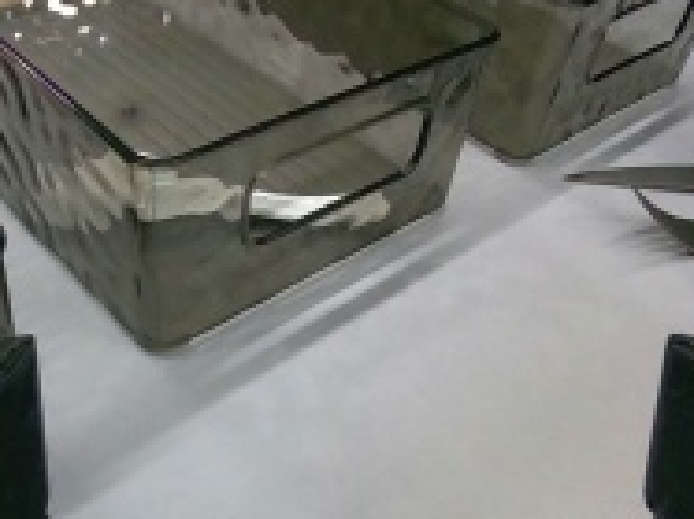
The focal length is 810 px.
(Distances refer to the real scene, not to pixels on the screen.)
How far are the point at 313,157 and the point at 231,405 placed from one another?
95mm

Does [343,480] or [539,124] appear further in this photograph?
[539,124]

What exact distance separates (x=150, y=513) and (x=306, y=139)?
0.390 feet

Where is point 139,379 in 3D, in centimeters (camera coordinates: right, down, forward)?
(-6.7, 3.9, 25.2)

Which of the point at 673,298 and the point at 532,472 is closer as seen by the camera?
the point at 532,472

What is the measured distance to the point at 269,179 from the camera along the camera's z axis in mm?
281

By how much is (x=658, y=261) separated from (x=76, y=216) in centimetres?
22.9

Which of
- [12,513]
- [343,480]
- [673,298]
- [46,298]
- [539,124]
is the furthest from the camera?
[539,124]

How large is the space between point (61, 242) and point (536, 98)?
0.207 m

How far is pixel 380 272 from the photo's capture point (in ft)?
1.011

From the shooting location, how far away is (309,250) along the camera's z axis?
0.943 feet

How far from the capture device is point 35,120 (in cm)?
25.3

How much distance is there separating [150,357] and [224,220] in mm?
55

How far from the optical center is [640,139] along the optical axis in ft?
1.346

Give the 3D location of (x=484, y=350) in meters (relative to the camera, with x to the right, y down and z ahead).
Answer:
(0.047, 0.032, 0.285)

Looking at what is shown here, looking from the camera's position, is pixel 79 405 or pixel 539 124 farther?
pixel 539 124

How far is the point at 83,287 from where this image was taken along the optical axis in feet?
0.918

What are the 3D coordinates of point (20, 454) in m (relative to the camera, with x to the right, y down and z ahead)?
(-0.035, 0.021, 0.082)

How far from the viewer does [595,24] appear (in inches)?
13.63

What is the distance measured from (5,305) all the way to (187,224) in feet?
0.199

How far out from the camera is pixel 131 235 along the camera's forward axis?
0.232 metres

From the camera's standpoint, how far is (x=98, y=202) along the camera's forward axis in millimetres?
241

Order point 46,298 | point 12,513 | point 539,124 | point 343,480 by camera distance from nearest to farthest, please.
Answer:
point 12,513
point 343,480
point 46,298
point 539,124
